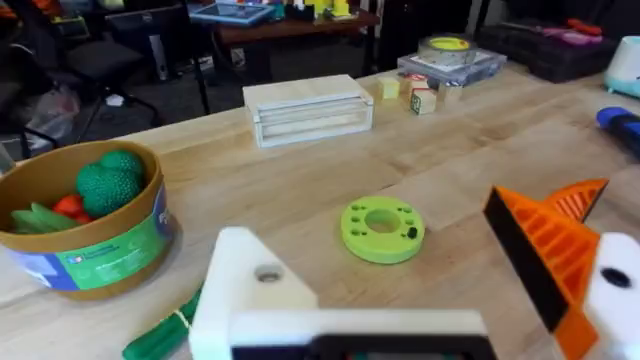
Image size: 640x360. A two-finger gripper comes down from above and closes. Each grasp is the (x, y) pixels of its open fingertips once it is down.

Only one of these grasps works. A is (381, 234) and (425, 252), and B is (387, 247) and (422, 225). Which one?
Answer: A

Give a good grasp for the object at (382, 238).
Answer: [[345, 271], [382, 225]]

